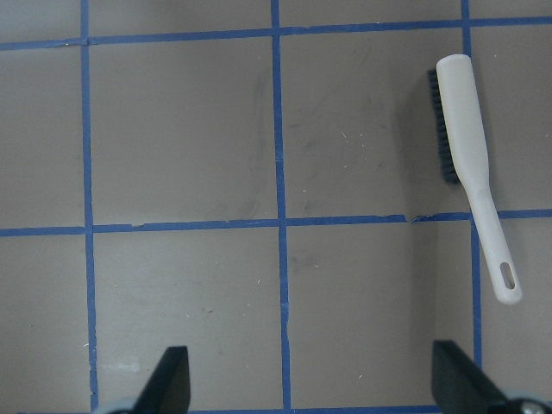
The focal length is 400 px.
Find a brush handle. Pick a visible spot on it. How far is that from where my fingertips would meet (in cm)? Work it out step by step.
Where the fingertips would meet: at (307, 352), depth ≈ 16.0 cm
Brush handle: at (503, 273), depth ≈ 41.1 cm
Forward = object depth − fingertip depth = 41.1 − 16.0 = 25.1 cm
Right of the fingertips ≈ 22.1 cm
Down from the fingertips ≈ 0.9 cm
Total distance = √(forward² + right² + down²) = √(25.1² + 22.1² + 0.9²) = 33.5 cm
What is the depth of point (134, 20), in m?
0.501
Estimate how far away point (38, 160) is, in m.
0.505
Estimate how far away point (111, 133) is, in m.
0.503
